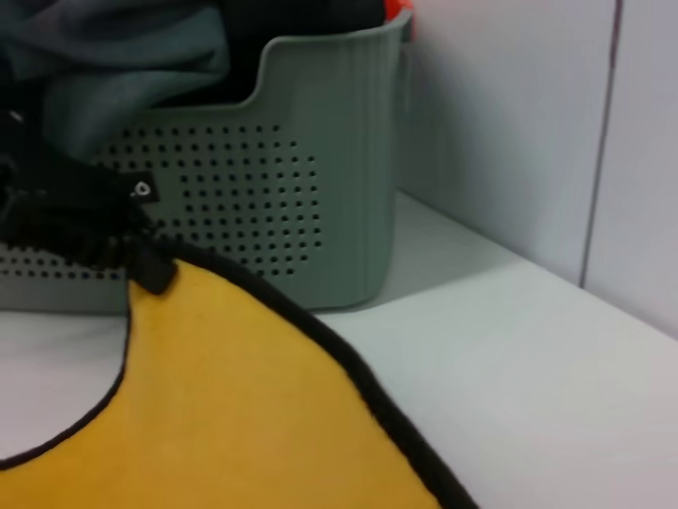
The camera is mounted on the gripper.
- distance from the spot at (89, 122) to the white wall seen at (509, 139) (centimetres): 31
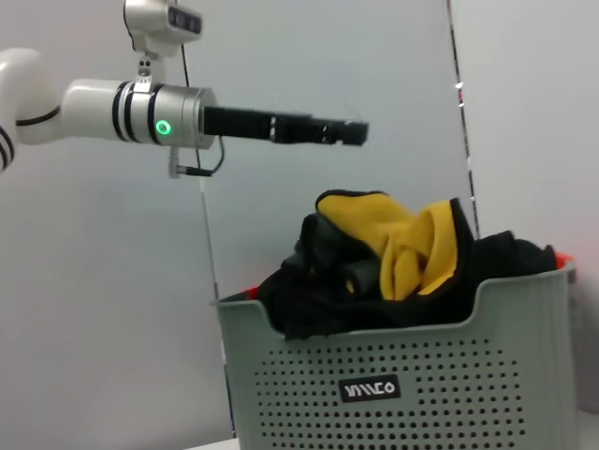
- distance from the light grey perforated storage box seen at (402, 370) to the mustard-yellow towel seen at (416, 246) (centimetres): 11
